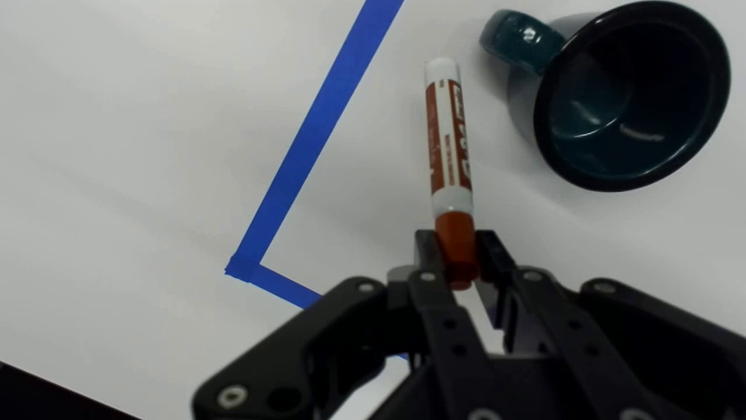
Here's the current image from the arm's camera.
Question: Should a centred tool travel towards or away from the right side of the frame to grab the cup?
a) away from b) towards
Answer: b) towards

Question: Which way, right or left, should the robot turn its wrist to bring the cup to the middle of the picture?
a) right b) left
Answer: a) right

